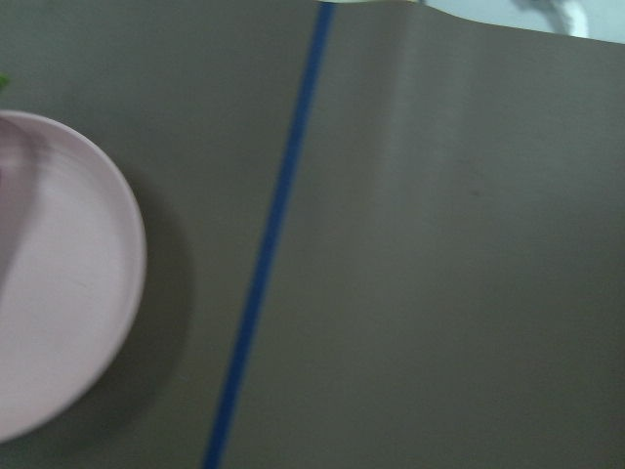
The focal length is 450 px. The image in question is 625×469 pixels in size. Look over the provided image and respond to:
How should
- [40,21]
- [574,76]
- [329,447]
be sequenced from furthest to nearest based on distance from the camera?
[40,21], [574,76], [329,447]

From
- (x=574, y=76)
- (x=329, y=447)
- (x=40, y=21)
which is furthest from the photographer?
(x=40, y=21)

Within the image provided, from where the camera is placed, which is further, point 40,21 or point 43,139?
point 40,21

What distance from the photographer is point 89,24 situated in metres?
0.311

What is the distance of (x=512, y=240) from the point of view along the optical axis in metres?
0.281

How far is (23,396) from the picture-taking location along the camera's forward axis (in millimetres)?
268

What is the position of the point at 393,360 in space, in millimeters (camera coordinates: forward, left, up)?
(274, -49, -75)

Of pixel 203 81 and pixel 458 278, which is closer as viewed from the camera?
pixel 458 278

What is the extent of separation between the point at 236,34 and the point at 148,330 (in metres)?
0.202

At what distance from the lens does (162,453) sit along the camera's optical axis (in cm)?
27.1

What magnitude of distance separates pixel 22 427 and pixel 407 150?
279 millimetres

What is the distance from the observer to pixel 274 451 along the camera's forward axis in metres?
0.269

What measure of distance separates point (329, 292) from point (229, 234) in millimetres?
73

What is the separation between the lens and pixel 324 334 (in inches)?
10.89

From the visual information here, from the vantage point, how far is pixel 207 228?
0.943 ft

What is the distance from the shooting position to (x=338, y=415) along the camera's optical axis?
0.271 m

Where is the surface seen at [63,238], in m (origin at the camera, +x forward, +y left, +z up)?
(0.285, 0.156, -0.001)

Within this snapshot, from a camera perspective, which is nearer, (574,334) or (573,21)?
(574,334)

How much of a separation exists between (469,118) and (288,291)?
0.159 m

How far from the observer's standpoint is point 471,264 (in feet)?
0.918

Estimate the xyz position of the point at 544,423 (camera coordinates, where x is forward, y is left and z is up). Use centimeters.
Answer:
(26.8, -13.7, -11.1)

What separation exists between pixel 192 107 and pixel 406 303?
0.187 m

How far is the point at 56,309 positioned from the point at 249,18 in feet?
0.742
